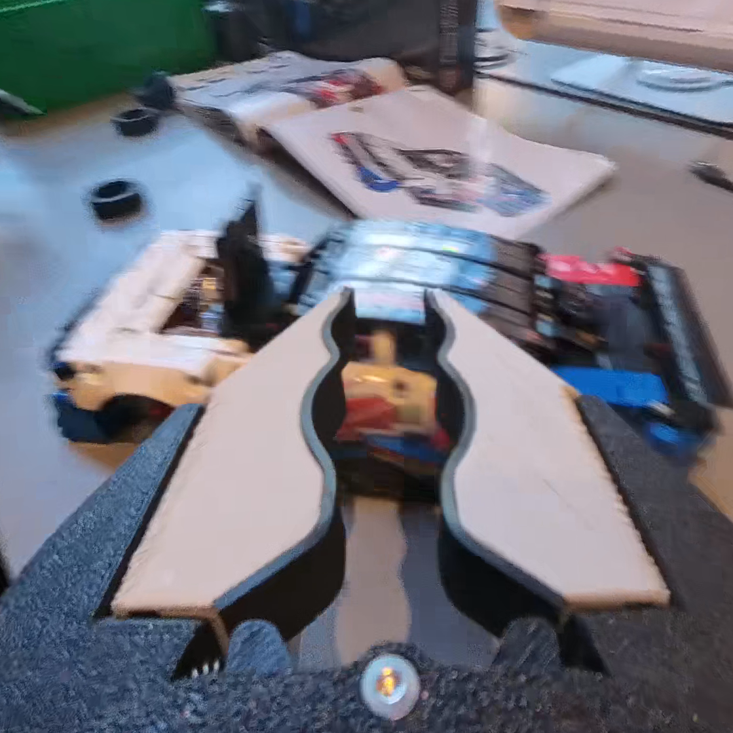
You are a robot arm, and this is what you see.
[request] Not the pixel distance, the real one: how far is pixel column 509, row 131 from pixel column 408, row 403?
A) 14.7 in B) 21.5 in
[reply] A
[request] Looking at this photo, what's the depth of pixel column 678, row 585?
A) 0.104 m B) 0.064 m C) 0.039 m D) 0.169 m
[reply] B
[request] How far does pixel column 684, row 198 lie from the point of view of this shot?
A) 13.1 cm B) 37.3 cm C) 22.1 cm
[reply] B
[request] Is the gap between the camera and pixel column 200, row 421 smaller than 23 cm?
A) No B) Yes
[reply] B
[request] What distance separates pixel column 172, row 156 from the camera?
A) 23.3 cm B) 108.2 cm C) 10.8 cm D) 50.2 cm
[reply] D
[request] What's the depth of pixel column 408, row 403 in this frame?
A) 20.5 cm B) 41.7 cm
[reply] A
